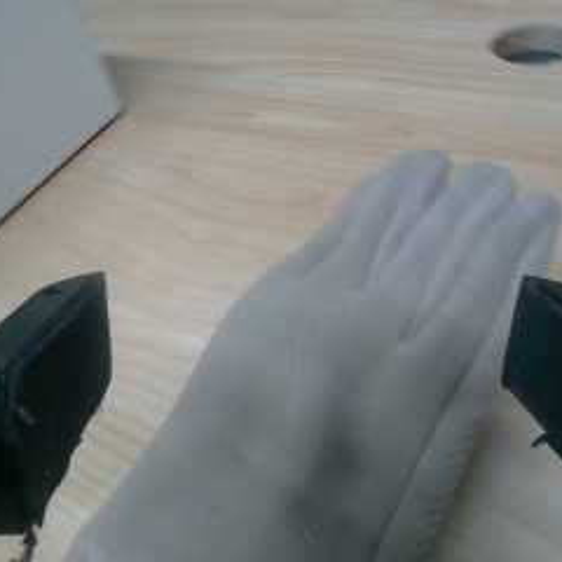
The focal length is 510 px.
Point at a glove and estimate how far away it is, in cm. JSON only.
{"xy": [300, 464], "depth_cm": 13.0}
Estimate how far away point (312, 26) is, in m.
0.381
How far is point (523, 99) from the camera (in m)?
0.274
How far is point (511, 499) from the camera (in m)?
0.150
